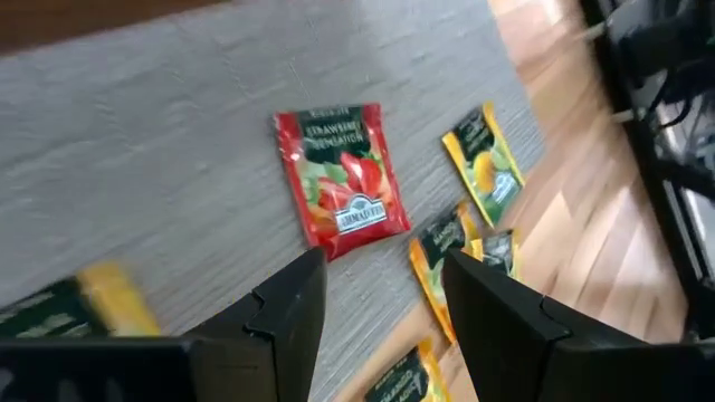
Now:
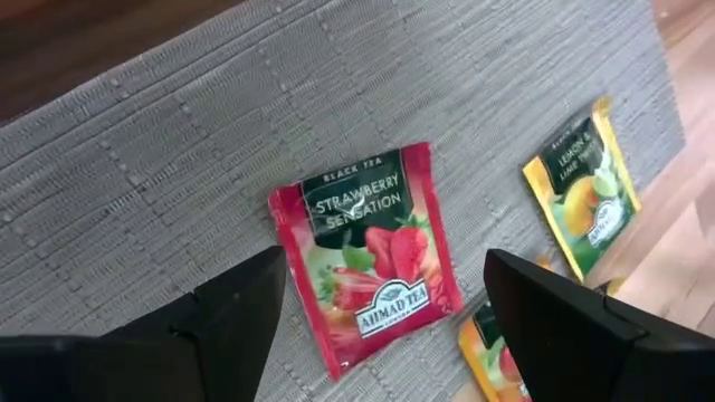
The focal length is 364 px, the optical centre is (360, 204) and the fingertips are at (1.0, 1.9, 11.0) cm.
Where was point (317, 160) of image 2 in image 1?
[306, 102]
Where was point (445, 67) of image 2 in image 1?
[386, 63]
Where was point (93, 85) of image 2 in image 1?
[163, 20]
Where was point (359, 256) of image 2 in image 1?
[336, 172]
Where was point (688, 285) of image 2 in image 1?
[569, 255]
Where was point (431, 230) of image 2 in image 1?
[384, 166]
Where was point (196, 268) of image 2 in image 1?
[223, 160]
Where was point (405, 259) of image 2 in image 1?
[368, 182]
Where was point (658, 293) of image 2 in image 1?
[549, 257]
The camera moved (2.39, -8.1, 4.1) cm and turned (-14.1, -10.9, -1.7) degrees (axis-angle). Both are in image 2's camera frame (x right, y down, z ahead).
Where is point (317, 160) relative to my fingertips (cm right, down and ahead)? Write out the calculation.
In image 1: (306, 102)
Lens distortion: small
Corrected for the turn = (306, 102) rotated by (14.1, 10.9, 1.7) degrees = (379, -3)
Parallax in y = -3 - 160 = -163 px
Pixels from centre = -3 - 204 = -207 px
Depth = (focal length * move down - pixels from centre * move ahead) / parallax = (364 * (-8.1) - (-207) * 4.1) / (-163) = (-2948.4 - (-848.7)) / (-163) = -2099.7 / (-163) = 12.9 cm
Right of the camera = (x - centre x) * depth / focal length = (317 - 360) * 12.9 / 364 = -1.5 cm
Down from the camera = (y - centre y) * depth / focal length = (160 - 204) * 12.9 / 364 = -1.6 cm
Offset = (right, down, depth) - fingertips = (-1.5, -1.6, 12.9) - (1.0, 1.9, 11.0) = (-2.5, -3.5, 1.9) cm
Would closing now pinch that exact spot? no
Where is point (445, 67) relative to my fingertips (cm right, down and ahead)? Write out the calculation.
In image 1: (386, 63)
Lens distortion: small
Corrected for the turn = (386, 63) rotated by (14.1, 10.9, 1.7) degrees = (474, -60)
Parallax in y = -60 - 67 = -127 px
Pixels from centre = -60 - 204 = -264 px
Depth = (focal length * move down - pixels from centre * move ahead) / parallax = (364 * (-8.1) - (-264) * 4.1) / (-127) = (-2948.4 - (-1082.4)) / (-127) = -1866 / (-127) = 14.7 cm
Right of the camera = (x - centre x) * depth / focal length = (445 - 360) * 14.7 / 364 = 3.4 cm
Down from the camera = (y - centre y) * depth / focal length = (67 - 204) * 14.7 / 364 = -5.5 cm
Offset = (right, down, depth) - fingertips = (3.4, -5.5, 14.7) - (1.0, 1.9, 11.0) = (2.4, -7.4, 3.7) cm
Would closing now pinch that exact spot? no
